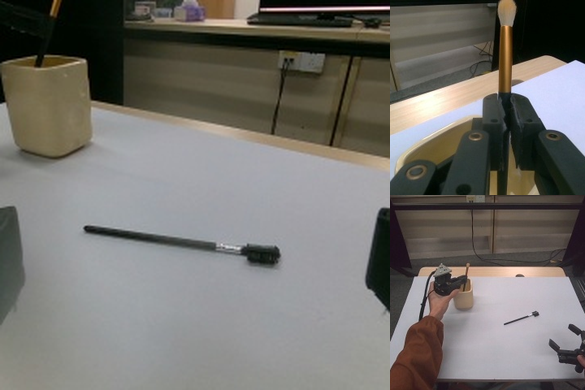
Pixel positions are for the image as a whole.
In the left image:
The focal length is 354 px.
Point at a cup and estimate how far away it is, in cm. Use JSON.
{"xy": [46, 103], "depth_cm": 40.2}
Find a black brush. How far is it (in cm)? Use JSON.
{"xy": [184, 241], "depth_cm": 29.0}
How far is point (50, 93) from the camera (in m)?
0.399
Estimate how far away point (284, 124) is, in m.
1.535
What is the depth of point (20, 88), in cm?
40.4
